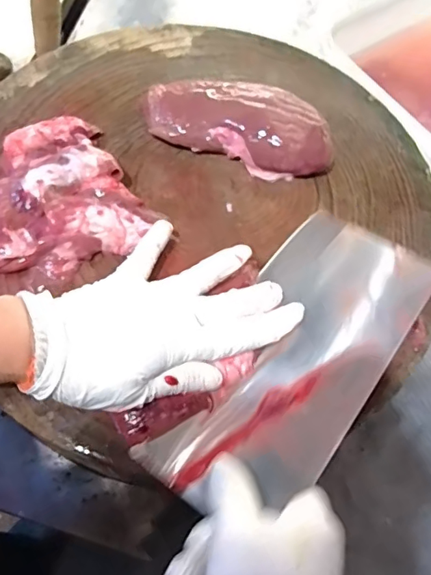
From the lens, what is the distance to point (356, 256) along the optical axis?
38.2cm

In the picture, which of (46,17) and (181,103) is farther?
(46,17)

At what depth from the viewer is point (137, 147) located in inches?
16.71

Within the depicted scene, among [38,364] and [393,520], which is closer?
[38,364]

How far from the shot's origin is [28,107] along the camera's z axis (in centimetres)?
42.9

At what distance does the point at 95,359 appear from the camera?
28.5cm

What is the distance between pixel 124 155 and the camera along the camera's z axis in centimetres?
42.0

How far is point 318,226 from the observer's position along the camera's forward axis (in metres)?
0.395

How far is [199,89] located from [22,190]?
0.559 ft

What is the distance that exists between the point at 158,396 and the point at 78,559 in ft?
2.715

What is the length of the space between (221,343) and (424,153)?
259 millimetres

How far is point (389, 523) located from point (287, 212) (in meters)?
0.264

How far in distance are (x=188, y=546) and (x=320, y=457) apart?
0.095m

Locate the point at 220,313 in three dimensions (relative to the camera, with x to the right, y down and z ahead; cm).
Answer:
(0.2, 1.7, 33.4)

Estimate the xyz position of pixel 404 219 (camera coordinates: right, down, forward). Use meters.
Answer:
(0.148, -0.054, 0.420)

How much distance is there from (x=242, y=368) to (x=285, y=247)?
106 millimetres

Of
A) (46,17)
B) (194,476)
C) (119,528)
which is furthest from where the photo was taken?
(46,17)

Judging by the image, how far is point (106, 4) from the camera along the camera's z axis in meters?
0.658

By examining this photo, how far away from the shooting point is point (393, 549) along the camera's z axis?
41.1 cm

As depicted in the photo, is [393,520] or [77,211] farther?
[393,520]

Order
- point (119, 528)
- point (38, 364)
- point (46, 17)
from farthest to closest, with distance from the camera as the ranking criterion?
point (46, 17)
point (119, 528)
point (38, 364)

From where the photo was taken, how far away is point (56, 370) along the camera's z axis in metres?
0.272

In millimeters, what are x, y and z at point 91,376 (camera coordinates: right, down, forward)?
(-72, 51, 280)
